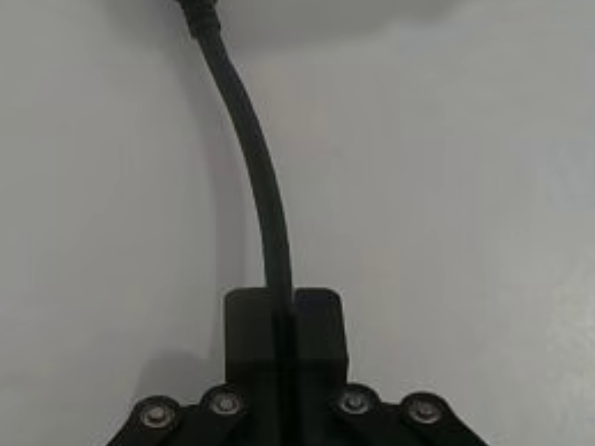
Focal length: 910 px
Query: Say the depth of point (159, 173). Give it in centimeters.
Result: The depth is 19.7 centimeters.
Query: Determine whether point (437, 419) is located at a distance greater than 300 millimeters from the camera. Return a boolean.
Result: false
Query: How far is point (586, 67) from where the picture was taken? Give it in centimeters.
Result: Roughly 22.3 centimeters from the viewpoint.
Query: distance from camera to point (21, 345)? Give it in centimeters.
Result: Estimated at 18.2 centimeters.
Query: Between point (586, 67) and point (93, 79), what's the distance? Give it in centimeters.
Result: Straight line: 11.8 centimeters.
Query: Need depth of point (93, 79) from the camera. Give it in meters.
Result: Its depth is about 0.201 meters.
